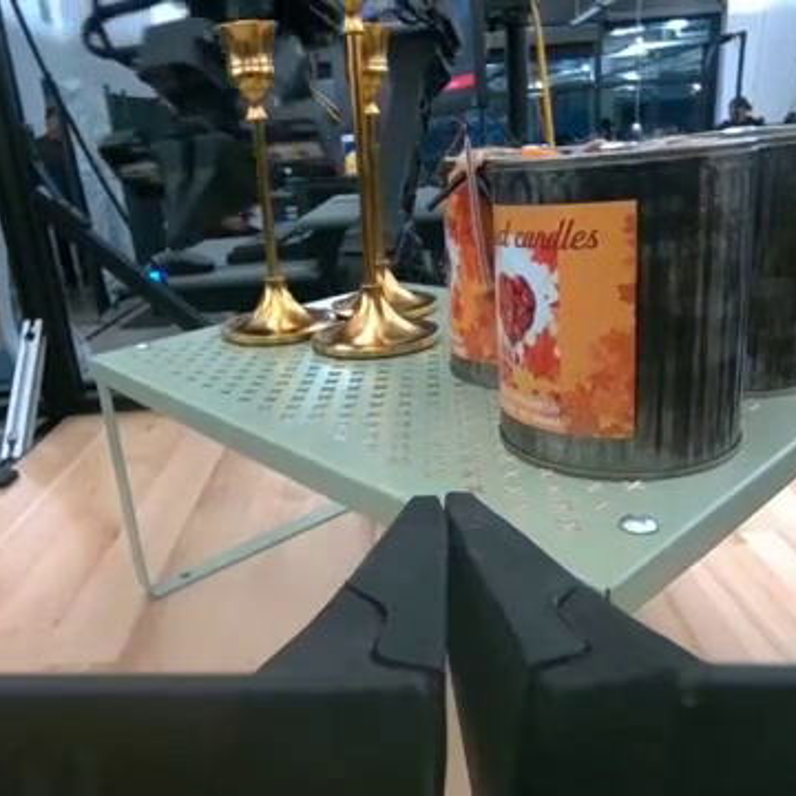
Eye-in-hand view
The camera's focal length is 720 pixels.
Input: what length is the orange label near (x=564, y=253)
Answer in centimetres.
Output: 5.7 centimetres
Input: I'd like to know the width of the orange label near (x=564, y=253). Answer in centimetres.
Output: 3.6 centimetres
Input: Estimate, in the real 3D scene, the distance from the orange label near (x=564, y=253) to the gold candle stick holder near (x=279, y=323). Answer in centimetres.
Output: 24.5 centimetres
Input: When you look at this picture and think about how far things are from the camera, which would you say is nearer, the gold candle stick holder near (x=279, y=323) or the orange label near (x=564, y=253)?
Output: the orange label
